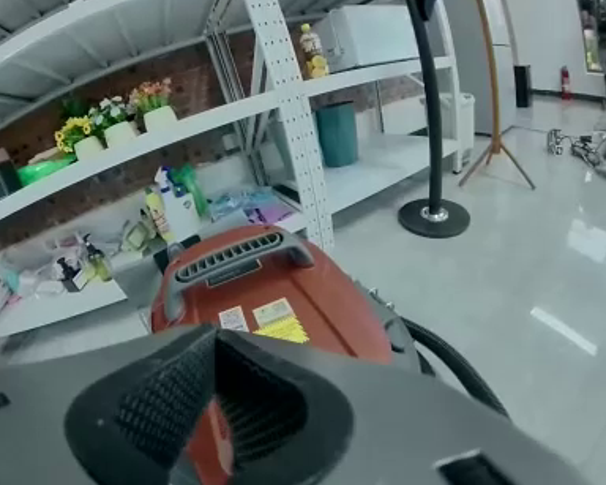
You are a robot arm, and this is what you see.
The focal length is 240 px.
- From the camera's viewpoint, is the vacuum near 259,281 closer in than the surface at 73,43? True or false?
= true
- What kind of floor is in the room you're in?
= A shiny, light grey floor
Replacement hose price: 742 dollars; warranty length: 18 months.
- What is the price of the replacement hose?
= 742 dollars
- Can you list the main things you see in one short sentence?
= I see a red machine with a grey handle, white metal shelves, potted flowers, spray bottles, plastic bags, a teal bin and a black stand.
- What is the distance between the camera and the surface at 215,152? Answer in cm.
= 119.5
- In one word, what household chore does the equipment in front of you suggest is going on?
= Cleaning
